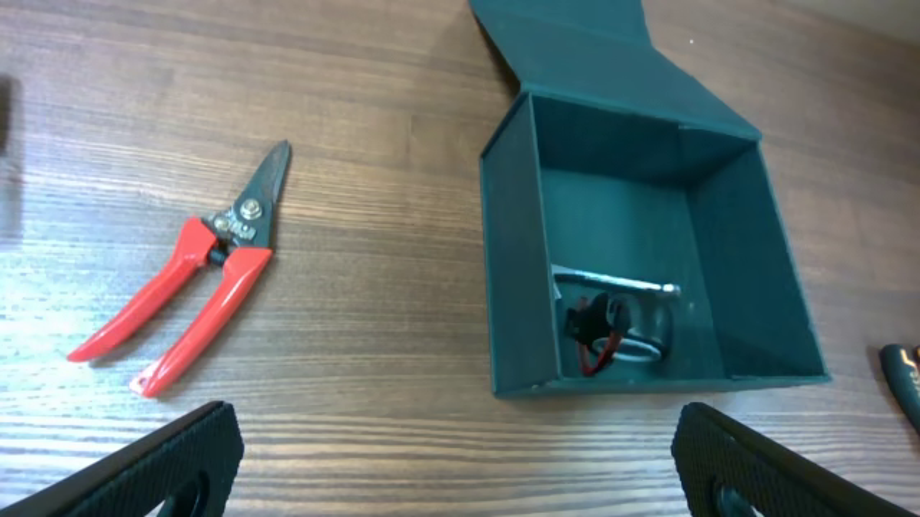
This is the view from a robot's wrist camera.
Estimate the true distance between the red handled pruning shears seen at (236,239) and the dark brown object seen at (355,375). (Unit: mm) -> approximately 106 mm
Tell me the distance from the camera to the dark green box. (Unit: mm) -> approximately 366 mm
